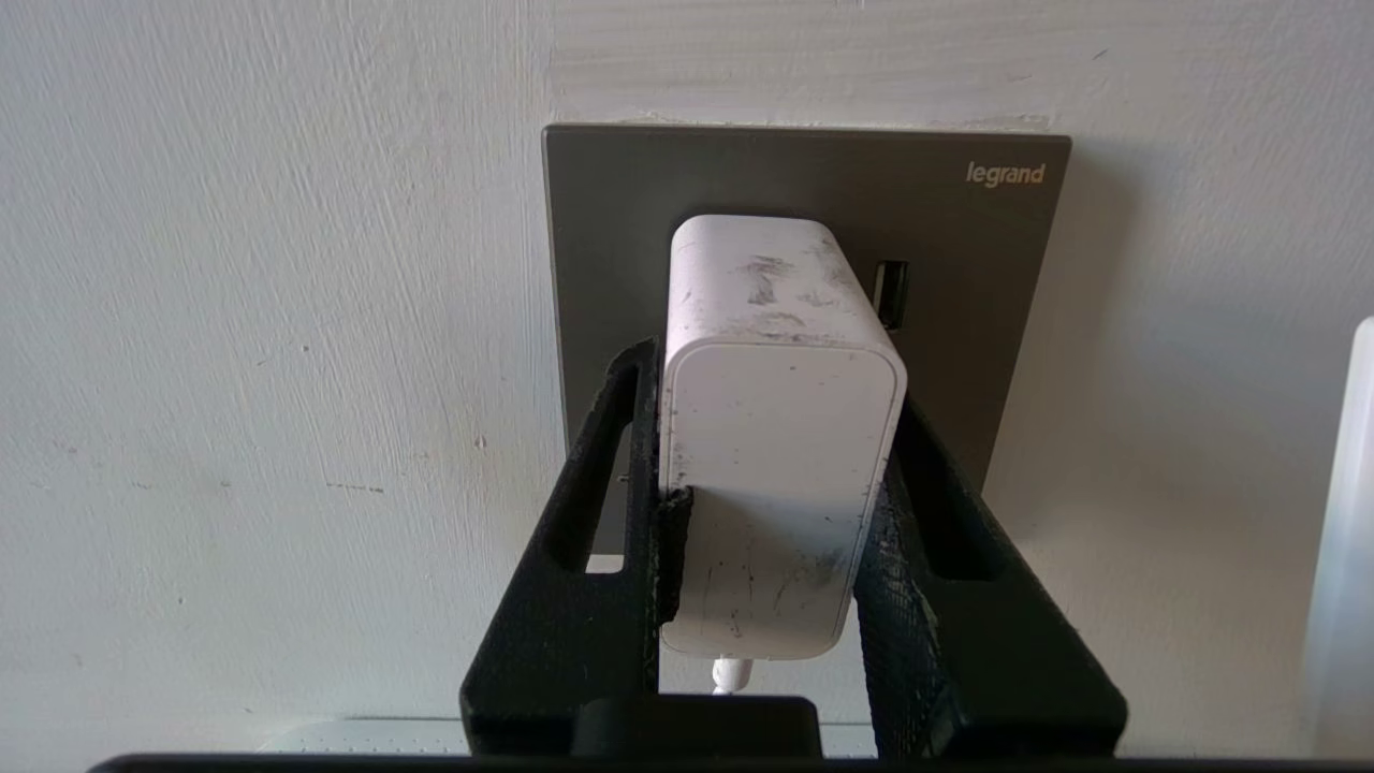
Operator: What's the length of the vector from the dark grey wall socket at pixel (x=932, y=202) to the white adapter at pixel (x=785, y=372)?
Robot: Around 5.9 centimetres, point to point.
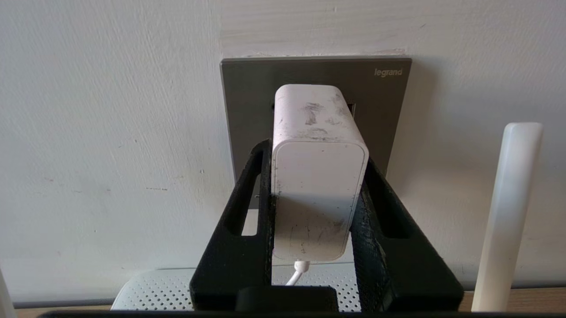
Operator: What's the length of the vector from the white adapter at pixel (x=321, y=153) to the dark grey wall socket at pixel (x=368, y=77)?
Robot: Around 7.6 centimetres, point to point.
